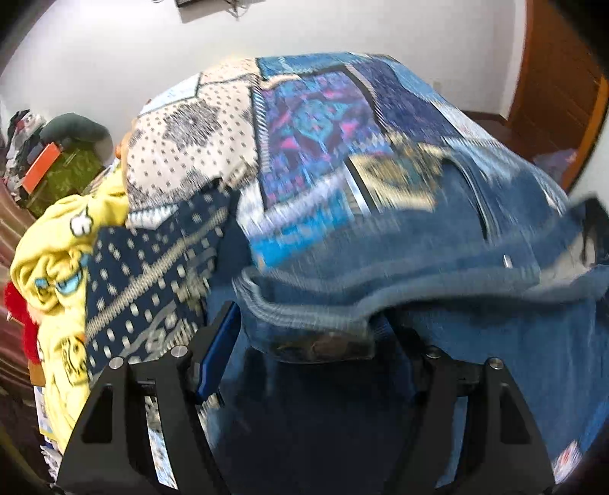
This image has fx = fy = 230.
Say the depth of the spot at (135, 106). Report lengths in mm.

Around 869 millimeters.

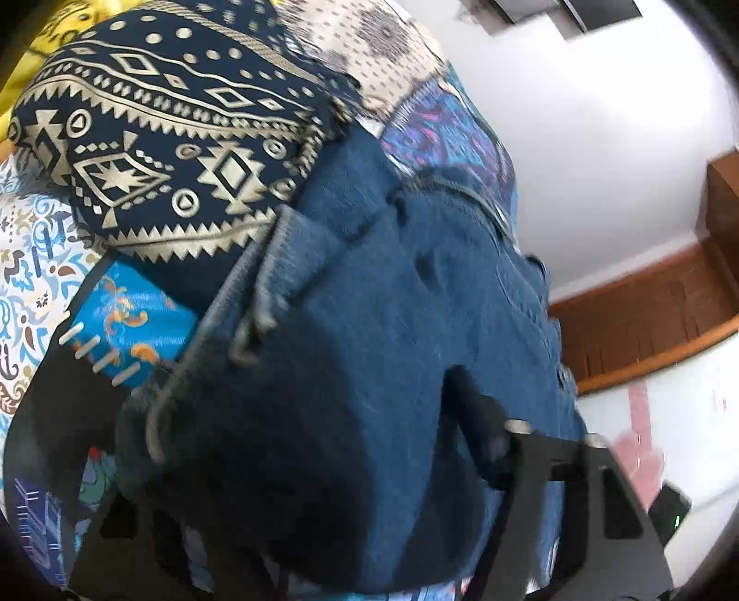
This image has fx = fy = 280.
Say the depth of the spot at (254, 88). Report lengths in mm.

Around 128 millimeters.

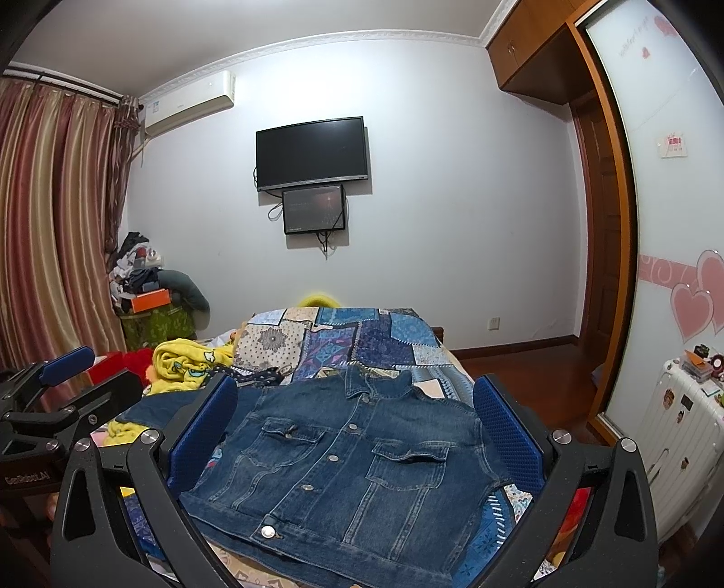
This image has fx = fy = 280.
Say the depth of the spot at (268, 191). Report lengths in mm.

Around 1719 millimeters.

